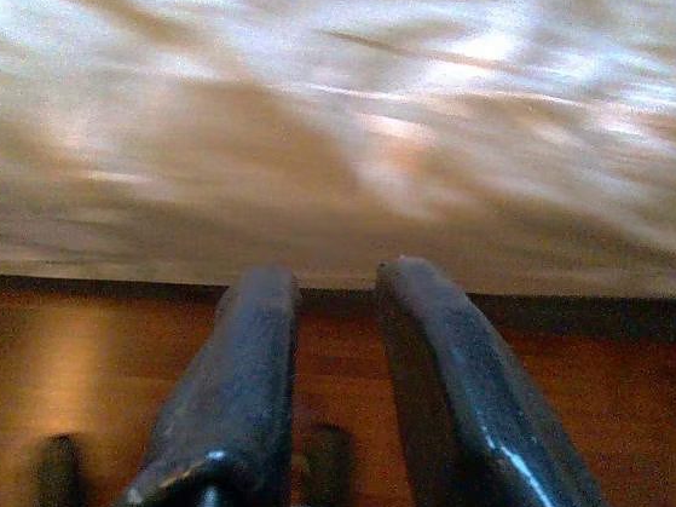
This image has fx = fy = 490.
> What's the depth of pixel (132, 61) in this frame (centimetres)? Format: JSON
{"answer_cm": 26.6}
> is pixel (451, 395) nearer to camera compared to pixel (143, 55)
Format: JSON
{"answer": true}
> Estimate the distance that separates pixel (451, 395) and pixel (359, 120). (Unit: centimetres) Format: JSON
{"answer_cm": 22.9}
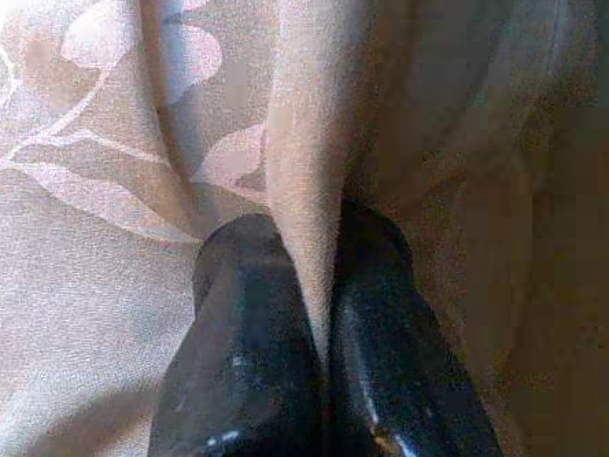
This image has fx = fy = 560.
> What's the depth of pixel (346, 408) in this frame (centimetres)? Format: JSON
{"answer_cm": 5.7}
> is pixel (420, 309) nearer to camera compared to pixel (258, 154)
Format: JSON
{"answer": true}
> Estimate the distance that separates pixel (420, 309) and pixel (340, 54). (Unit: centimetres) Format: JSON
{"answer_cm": 3.2}
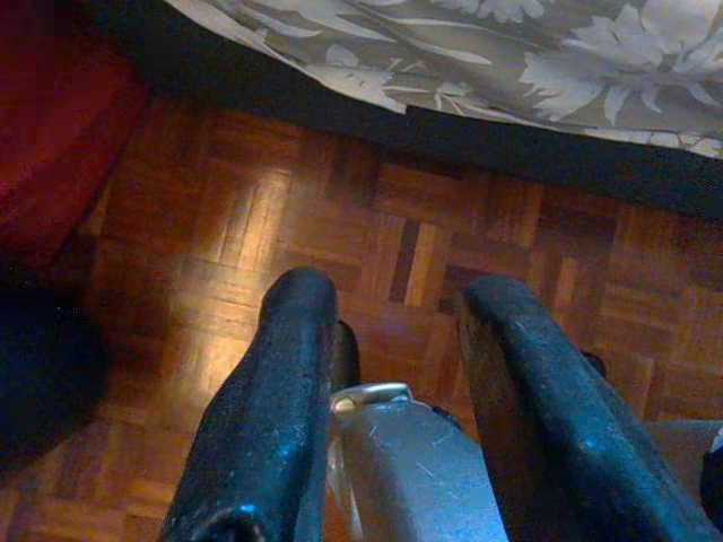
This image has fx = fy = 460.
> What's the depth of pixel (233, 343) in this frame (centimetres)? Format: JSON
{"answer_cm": 63.5}
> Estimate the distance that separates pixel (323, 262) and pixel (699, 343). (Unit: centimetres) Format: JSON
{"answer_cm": 58.9}
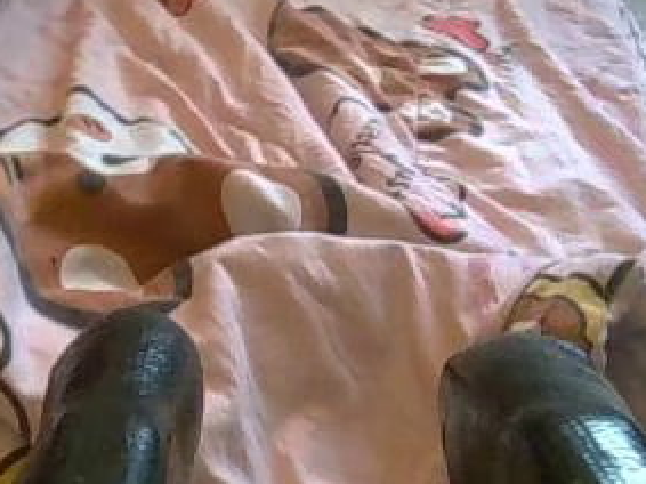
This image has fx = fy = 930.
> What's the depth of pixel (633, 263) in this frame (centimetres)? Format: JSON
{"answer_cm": 39.8}
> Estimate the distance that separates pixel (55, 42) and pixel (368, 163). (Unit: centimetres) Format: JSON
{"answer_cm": 25.5}
